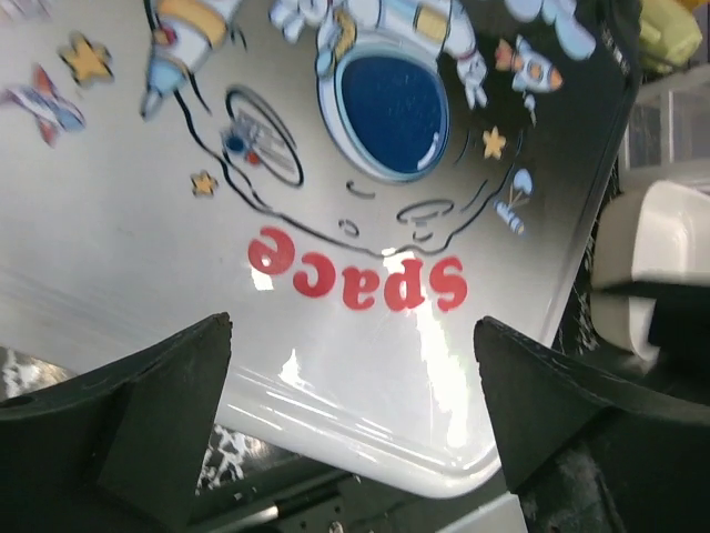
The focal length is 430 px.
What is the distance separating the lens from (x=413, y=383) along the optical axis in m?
0.232

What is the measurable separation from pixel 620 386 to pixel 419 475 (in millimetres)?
175

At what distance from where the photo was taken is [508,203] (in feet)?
0.864

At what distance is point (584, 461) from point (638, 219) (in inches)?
26.42

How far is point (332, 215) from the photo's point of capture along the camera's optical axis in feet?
0.671

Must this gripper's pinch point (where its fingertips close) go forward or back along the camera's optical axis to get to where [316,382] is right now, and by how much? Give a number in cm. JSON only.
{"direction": "forward", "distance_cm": 5.4}

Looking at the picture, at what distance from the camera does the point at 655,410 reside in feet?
0.230

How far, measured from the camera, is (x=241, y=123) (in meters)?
0.182

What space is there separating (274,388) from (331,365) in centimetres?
2.9

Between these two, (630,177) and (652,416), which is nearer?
(652,416)

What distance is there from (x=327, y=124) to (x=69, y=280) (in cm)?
12.4

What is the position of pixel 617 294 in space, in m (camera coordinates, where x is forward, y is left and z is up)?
(0.330, -0.201, -0.019)

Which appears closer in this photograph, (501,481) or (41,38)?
(41,38)

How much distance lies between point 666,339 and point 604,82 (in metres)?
0.198

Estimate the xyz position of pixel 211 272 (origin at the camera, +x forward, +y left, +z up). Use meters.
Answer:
(0.177, 0.060, -0.001)

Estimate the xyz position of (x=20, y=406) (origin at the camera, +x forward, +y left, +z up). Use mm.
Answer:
(69, 54, -22)

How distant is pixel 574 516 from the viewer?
8.2cm

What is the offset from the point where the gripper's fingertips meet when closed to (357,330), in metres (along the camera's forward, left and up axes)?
(0.064, -0.002, -0.010)

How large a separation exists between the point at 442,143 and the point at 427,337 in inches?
4.16

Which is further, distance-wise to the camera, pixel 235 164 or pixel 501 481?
pixel 501 481

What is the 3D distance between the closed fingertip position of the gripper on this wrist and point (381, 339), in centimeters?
7.4

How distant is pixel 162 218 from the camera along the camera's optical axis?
0.167 metres

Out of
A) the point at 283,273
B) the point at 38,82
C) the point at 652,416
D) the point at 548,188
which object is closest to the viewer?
the point at 652,416

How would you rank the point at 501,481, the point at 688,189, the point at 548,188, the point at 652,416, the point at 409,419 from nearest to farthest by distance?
the point at 652,416 < the point at 409,419 < the point at 548,188 < the point at 501,481 < the point at 688,189

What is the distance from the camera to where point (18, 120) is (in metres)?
0.144

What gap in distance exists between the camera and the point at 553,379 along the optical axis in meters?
0.091

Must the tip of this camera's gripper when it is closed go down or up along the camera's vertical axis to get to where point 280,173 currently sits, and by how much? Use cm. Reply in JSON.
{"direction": "up", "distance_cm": 6.2}
